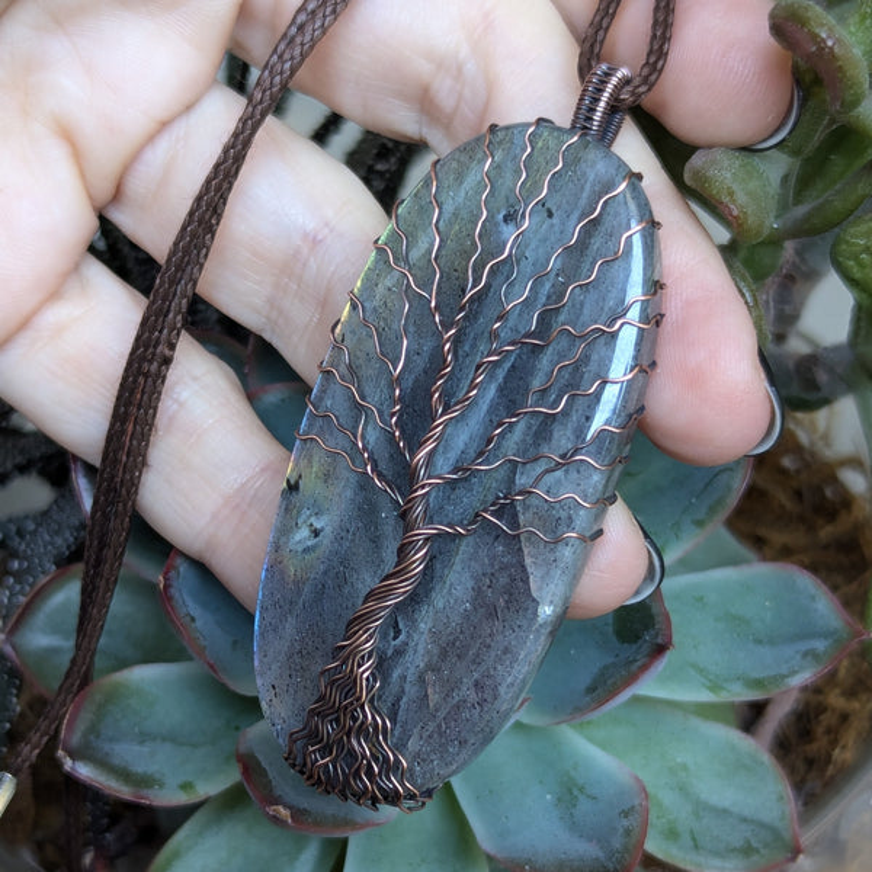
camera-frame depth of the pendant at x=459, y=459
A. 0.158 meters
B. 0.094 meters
A
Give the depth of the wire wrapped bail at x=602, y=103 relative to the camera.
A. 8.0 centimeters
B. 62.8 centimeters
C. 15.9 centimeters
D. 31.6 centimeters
C
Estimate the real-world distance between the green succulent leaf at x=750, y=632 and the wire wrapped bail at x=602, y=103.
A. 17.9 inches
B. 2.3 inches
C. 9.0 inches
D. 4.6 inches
B
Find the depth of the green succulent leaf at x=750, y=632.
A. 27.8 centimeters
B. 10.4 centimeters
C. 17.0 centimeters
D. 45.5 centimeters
C
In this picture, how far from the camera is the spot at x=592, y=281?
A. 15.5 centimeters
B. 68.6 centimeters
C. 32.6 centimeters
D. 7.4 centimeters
A
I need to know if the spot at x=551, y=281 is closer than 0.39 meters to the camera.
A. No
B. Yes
B
